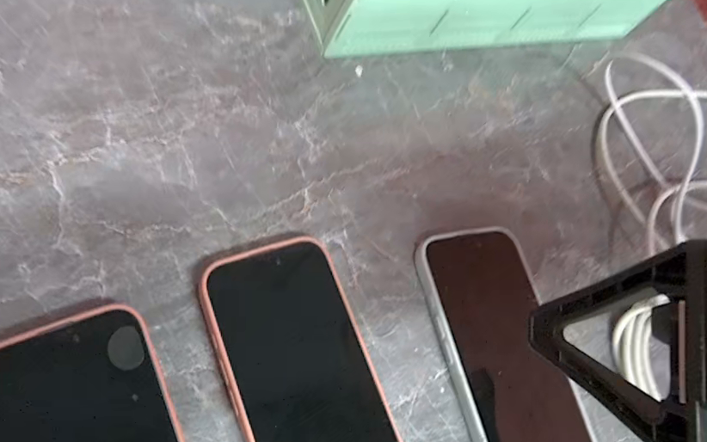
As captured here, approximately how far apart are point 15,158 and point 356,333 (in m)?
0.195

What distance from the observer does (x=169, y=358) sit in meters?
0.272

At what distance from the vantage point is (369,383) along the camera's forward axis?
1.005 ft

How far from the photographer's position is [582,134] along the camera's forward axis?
0.481m

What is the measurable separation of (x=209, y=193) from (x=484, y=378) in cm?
18.3

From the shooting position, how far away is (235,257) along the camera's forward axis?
0.975 feet

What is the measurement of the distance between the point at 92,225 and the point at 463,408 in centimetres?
21.9

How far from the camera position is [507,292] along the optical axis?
0.372m

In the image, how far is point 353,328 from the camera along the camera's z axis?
1.032ft

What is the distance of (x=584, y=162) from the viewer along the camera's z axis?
1.530 ft

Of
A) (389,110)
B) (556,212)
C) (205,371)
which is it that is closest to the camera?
(205,371)

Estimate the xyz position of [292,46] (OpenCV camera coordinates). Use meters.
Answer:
(-0.043, -0.110, 0.385)

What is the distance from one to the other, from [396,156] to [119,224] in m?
0.183

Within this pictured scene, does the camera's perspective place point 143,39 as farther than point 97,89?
Yes

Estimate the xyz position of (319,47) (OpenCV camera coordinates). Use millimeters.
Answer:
(-25, -112, 395)

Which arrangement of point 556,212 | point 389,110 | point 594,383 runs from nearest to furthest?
1. point 594,383
2. point 389,110
3. point 556,212

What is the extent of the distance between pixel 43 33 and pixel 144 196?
109mm

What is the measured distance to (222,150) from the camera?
0.330 m

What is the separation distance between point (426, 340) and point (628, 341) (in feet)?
0.489

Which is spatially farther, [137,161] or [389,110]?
[389,110]

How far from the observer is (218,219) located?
31.2 cm

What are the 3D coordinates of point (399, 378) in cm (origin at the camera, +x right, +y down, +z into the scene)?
(2.3, 7.9, 32.2)
